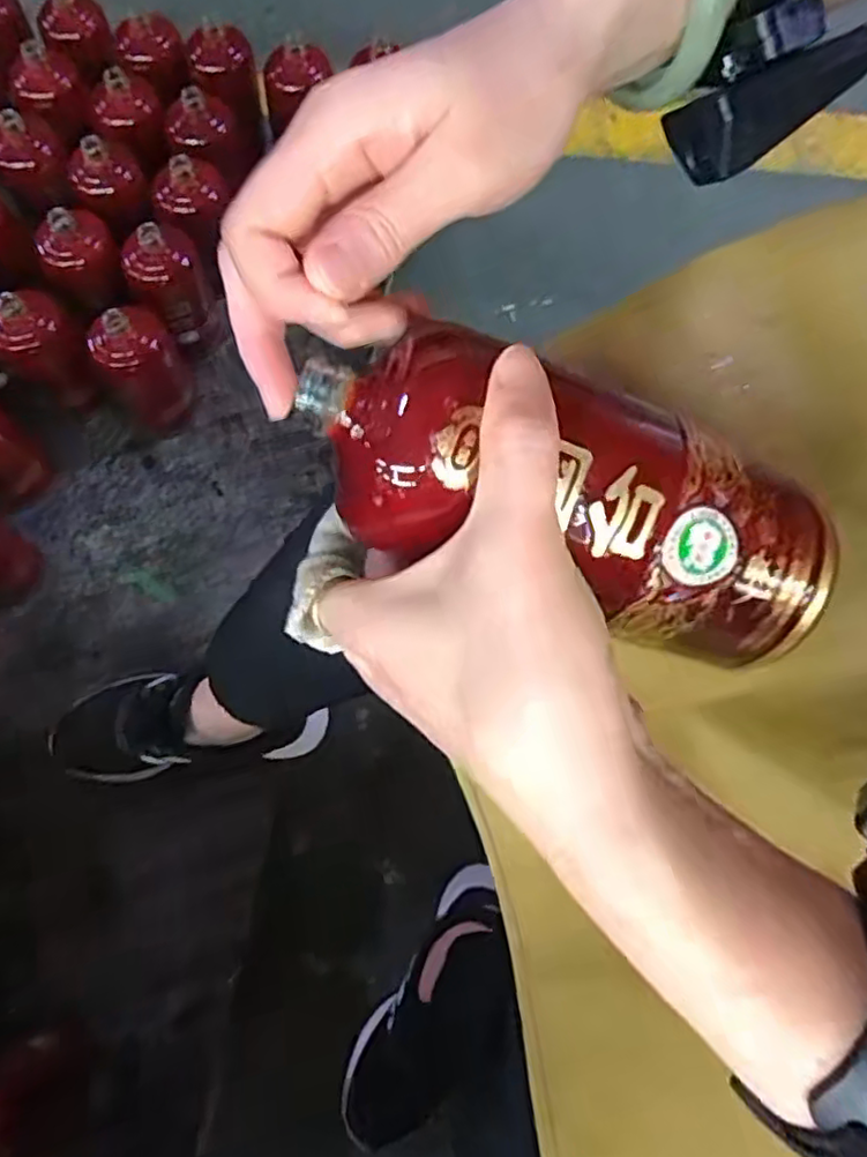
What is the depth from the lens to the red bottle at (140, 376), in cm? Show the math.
Edges: (108, 309), (176, 426)
Real span parallel to the image plane ≈ 14.9 cm
Span in the image = sqrt((176 - 108)^2 + (426 - 309)^2) = 135 px
Focal length ≈ 720 px
Distance = focal length * real span / span in the image = 720 * 14.9 / 135 = 79.5 cm
